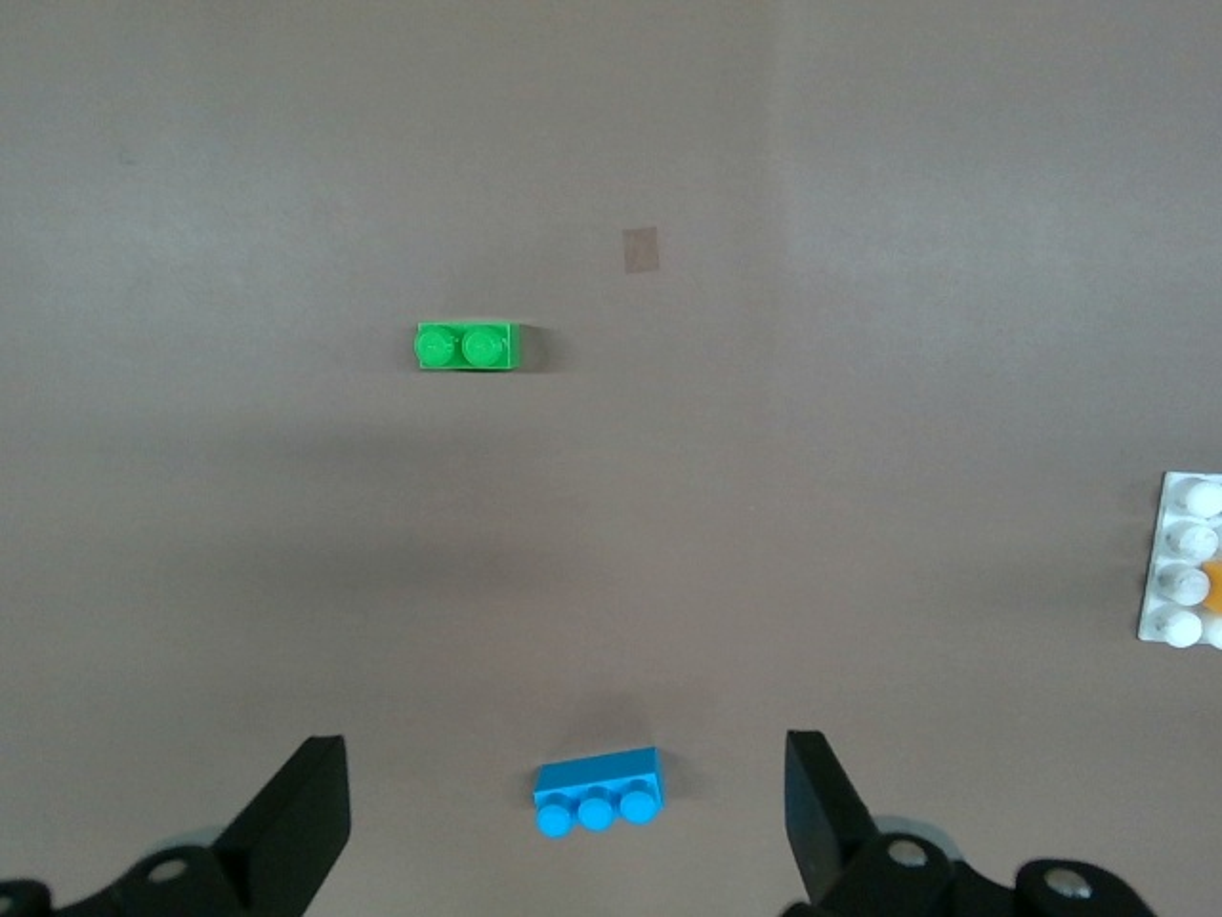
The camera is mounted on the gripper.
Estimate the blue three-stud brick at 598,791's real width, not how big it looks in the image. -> Roughly 5.3 cm.
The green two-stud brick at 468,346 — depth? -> Roughly 48.8 cm.
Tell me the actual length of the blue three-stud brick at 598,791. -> Roughly 10.0 cm.
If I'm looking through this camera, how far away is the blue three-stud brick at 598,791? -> Roughly 55.6 cm.
